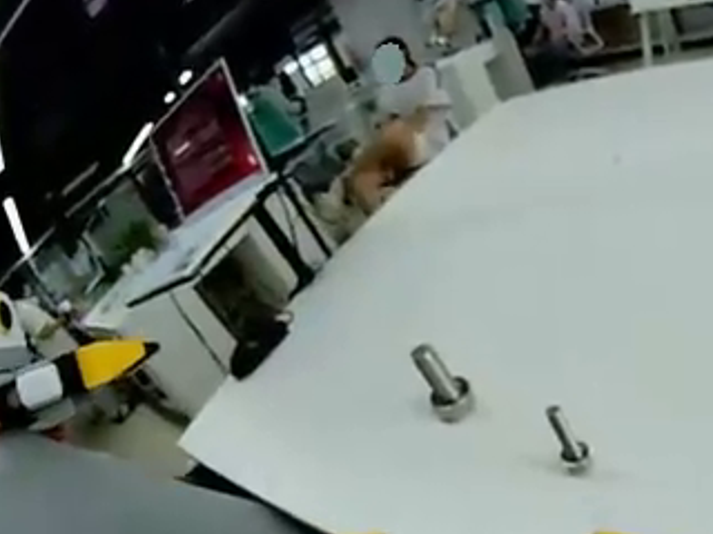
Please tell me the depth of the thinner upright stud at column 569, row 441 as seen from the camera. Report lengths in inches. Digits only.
9.8

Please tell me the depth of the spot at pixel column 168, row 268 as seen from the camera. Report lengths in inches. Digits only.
33.2

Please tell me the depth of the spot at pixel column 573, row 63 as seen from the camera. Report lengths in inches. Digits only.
153.4

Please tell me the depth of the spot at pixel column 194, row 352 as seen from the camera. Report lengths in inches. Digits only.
96.1

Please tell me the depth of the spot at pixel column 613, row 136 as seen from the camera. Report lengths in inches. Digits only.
26.6

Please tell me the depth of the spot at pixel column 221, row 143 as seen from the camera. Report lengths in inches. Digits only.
34.7

